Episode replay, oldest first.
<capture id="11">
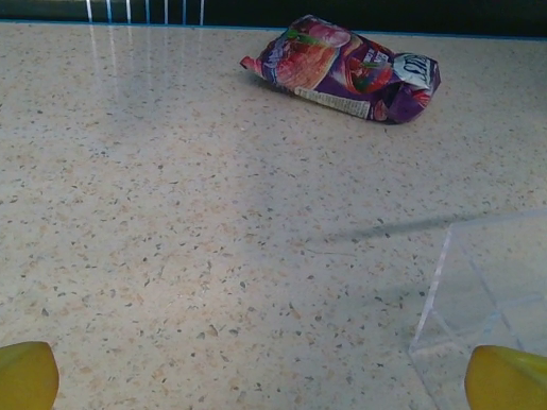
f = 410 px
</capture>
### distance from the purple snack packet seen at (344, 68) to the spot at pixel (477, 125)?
5.4 inches

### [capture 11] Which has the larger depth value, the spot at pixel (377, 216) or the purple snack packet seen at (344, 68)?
the purple snack packet seen at (344, 68)

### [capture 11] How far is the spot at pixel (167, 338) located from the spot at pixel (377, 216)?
5.7 inches

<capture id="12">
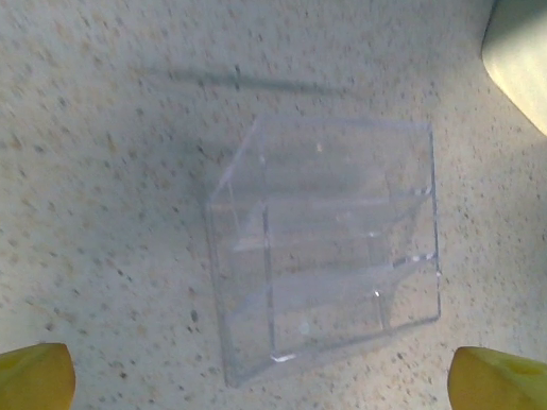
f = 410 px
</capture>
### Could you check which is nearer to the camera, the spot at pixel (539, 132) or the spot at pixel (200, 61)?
the spot at pixel (200, 61)

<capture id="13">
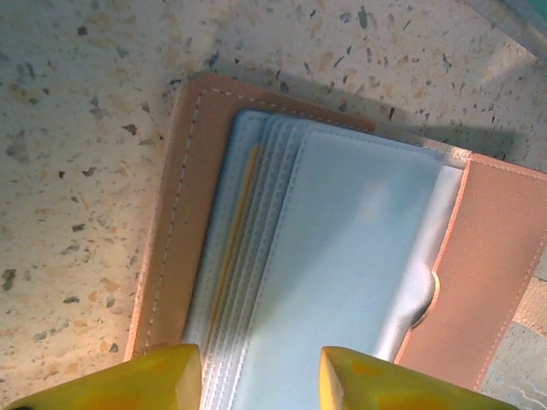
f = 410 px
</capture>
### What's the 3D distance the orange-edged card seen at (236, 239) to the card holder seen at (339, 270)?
1.3 inches

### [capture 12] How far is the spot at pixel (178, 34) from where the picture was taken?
9.0 inches

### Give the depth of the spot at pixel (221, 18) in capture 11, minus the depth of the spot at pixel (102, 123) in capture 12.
9.5 inches

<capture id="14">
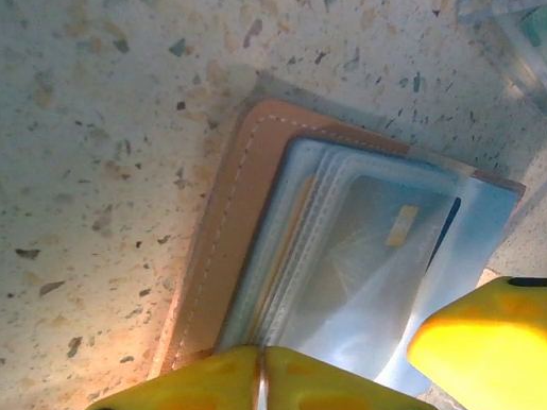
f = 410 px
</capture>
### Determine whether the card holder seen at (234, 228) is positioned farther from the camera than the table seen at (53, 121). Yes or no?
yes

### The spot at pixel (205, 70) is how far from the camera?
2.6 inches

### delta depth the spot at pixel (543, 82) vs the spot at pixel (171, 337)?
2.4 inches

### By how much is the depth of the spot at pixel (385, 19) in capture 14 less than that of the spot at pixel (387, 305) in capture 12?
6.8 inches

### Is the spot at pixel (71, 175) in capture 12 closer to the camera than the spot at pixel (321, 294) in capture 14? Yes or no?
no

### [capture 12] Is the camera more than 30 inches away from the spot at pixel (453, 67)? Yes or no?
no

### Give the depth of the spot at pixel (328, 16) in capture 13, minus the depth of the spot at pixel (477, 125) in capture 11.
-10.4 inches

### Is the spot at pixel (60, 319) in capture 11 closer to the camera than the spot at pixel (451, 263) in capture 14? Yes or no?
no

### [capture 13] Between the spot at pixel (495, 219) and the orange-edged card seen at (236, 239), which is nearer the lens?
the orange-edged card seen at (236, 239)

